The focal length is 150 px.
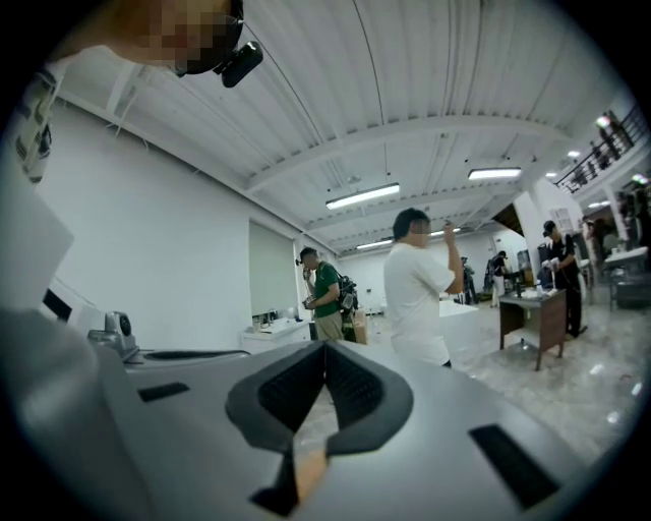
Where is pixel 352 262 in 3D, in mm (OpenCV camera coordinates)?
(881, -61, 5314)

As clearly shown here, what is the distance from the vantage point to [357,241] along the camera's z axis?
4684 mm

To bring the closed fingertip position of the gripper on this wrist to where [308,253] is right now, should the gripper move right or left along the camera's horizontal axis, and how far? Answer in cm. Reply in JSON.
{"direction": "left", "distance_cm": 19.2}

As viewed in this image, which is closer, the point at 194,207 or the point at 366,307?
the point at 194,207

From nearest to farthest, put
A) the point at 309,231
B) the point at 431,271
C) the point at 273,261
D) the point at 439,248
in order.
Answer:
the point at 431,271, the point at 273,261, the point at 309,231, the point at 439,248

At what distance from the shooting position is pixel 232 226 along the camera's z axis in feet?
5.994

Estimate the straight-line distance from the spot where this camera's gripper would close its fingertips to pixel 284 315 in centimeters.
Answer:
298.4

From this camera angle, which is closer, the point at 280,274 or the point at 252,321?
the point at 252,321

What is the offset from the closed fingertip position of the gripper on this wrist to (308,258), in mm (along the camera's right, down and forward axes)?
(-191, -104, 1523)

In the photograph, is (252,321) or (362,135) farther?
(252,321)

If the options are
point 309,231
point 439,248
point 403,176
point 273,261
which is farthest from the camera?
point 439,248

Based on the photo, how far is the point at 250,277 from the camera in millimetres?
2201

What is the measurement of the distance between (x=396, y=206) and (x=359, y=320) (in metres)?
2.497

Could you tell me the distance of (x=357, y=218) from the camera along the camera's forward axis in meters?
3.221

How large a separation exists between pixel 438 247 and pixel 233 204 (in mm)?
5718

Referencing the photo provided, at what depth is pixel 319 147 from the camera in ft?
5.016

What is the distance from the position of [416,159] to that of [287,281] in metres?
3.156

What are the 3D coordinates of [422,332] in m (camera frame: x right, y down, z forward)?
(0.463, 0.332, 0.641)

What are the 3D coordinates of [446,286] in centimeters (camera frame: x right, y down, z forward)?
(54.2, 10.3, 59.6)

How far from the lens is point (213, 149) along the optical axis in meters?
1.264

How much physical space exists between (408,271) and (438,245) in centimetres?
515.4

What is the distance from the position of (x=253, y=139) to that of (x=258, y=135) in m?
0.080

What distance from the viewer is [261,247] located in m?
2.546

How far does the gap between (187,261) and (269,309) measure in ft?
5.046

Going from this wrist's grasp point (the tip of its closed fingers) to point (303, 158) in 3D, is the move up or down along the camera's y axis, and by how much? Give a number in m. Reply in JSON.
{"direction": "up", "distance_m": 1.296}

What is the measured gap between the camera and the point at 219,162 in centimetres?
144.0

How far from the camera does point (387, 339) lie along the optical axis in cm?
292.2
